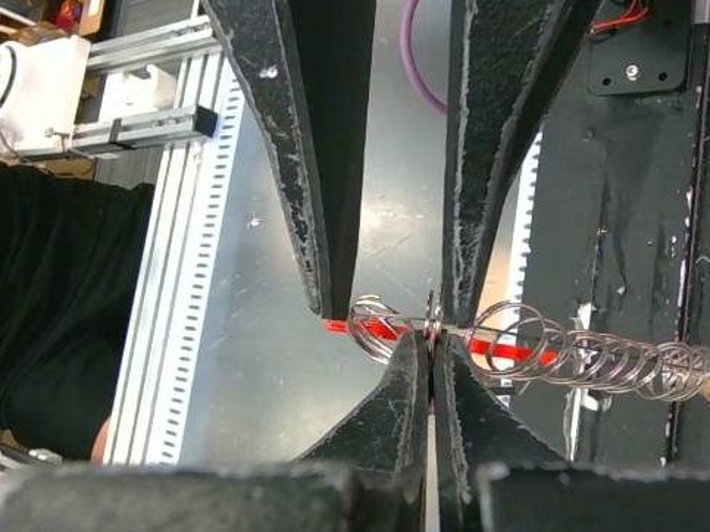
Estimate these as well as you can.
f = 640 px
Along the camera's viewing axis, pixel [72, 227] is 0.986 m out.
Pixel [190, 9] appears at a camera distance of 2.238 m.
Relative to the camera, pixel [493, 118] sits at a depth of 0.094 m.
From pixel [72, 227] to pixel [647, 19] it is 0.837 m.
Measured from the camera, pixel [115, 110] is 0.857 m away.
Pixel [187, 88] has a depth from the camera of 0.775 m.
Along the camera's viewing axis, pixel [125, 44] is 0.838 m out.
